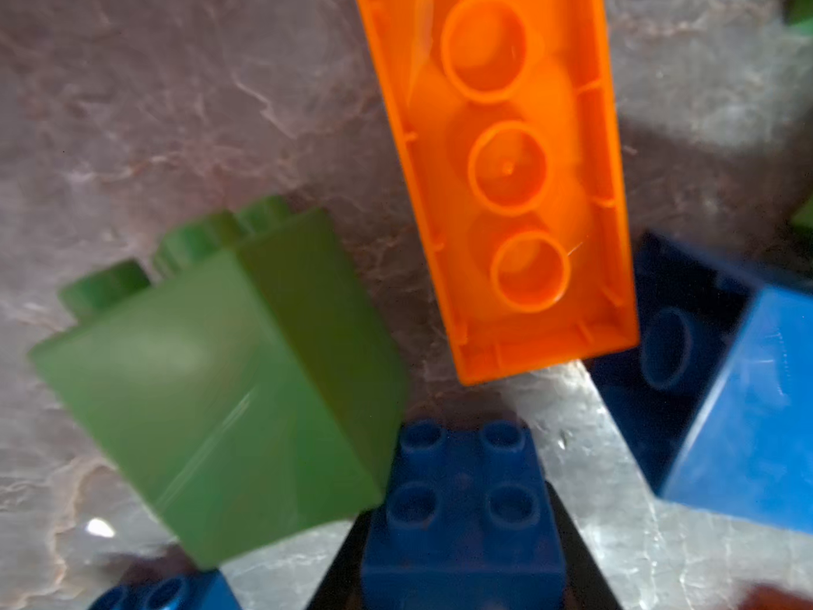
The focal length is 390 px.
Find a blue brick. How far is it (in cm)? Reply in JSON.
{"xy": [462, 567], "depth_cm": 6.0}
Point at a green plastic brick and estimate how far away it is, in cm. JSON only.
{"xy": [229, 377], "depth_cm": 5.0}
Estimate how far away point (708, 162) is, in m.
0.07
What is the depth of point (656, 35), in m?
0.07
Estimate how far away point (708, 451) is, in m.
0.05
